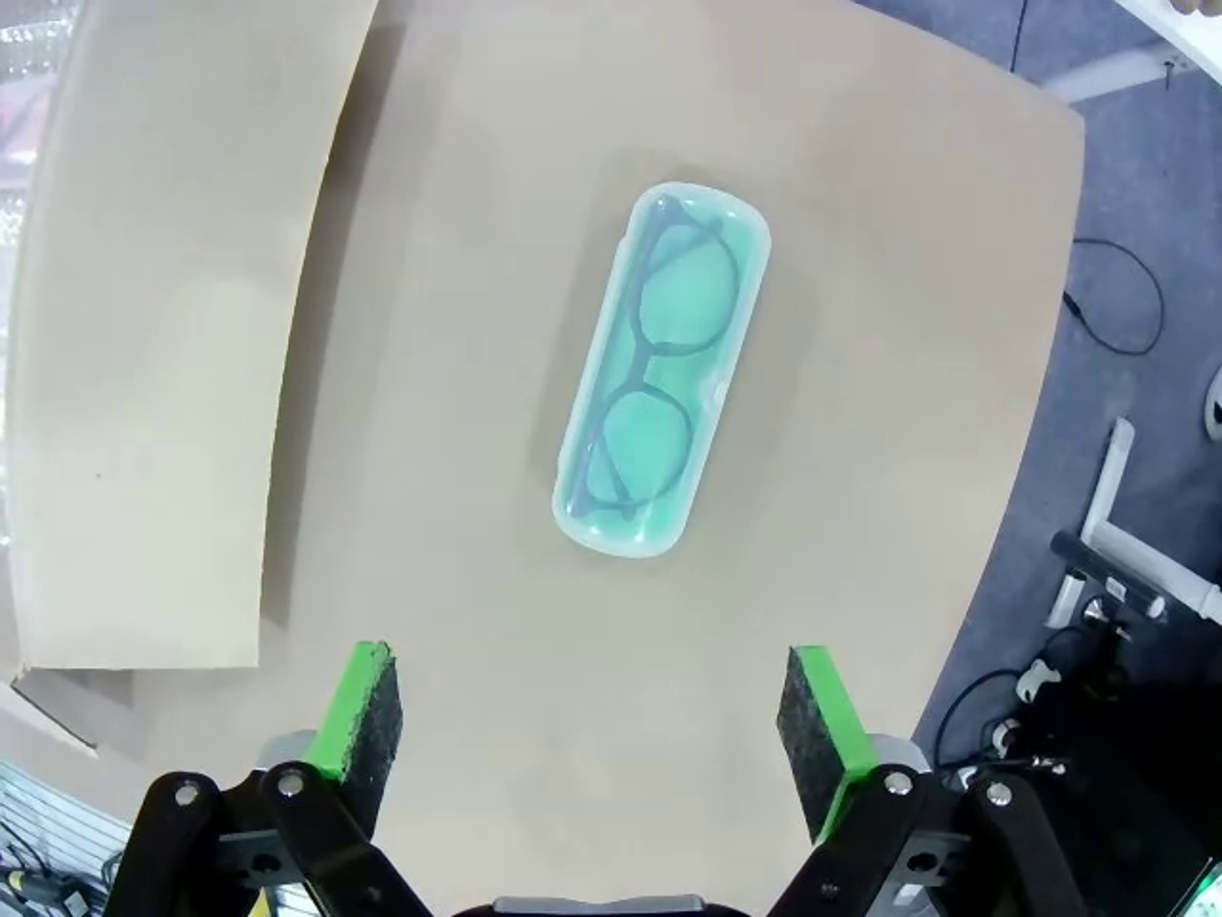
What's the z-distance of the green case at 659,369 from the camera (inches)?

Around 11.6in.

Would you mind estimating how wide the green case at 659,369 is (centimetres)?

Approximately 6.3cm.

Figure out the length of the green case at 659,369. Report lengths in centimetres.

Looks like 17.0cm.

